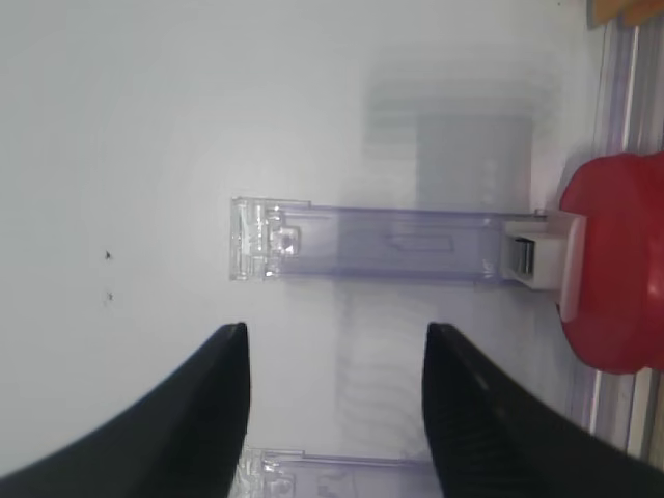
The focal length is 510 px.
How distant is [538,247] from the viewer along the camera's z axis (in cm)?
20.0

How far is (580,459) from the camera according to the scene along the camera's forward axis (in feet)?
0.218

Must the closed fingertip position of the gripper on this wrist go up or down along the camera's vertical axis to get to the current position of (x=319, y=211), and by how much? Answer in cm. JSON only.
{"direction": "up", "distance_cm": 3.5}

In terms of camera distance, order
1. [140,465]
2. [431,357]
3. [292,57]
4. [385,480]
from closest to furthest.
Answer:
[140,465]
[431,357]
[292,57]
[385,480]

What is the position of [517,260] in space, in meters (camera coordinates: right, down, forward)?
(0.079, 0.015, 0.220)

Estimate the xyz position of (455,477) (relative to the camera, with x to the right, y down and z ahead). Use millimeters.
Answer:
(23, 46, 95)

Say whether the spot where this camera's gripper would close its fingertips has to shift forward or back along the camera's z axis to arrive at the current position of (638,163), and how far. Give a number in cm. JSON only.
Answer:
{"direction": "forward", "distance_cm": 5.2}

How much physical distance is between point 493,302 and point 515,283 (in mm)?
13

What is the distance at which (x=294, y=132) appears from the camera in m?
0.238

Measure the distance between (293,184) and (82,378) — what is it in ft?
0.476

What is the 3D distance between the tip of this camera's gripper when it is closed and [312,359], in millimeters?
136

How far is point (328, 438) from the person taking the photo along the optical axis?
10.07 inches

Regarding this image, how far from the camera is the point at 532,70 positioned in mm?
229

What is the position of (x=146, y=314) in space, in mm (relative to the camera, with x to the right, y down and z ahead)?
(-92, 43, 252)

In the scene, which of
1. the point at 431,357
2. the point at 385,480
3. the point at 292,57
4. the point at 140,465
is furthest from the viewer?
the point at 385,480

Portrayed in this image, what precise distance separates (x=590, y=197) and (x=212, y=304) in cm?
17.4

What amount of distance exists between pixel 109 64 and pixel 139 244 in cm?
8.5

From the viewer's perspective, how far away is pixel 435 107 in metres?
0.233

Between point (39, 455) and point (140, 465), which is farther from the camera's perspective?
point (39, 455)

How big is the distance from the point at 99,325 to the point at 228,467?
0.180 m

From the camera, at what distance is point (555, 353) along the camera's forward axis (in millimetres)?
246

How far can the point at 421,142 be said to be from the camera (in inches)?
9.28

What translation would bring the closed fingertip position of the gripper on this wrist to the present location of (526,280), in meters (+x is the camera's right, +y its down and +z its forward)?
(0.077, -0.006, 0.086)

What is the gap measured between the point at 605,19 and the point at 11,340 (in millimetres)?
313

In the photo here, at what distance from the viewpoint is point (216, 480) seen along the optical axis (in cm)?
9.3

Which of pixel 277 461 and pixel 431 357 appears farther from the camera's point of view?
pixel 277 461

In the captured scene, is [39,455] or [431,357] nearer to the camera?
[431,357]
